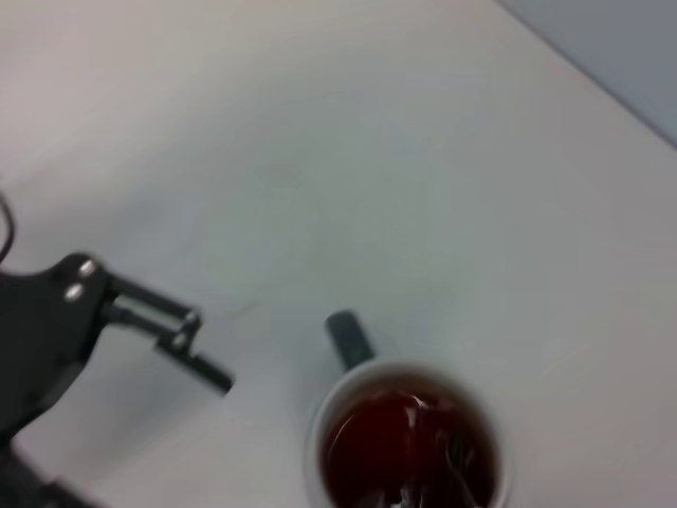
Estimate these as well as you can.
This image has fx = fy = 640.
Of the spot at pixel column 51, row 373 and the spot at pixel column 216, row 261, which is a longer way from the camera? spot at pixel column 216, row 261
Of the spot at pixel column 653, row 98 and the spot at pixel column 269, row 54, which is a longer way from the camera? spot at pixel column 269, row 54
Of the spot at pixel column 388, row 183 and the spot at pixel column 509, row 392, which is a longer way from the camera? spot at pixel column 388, row 183
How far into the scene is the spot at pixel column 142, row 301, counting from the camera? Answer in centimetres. 22.4
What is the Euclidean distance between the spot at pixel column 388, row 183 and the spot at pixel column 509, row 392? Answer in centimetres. 14.6
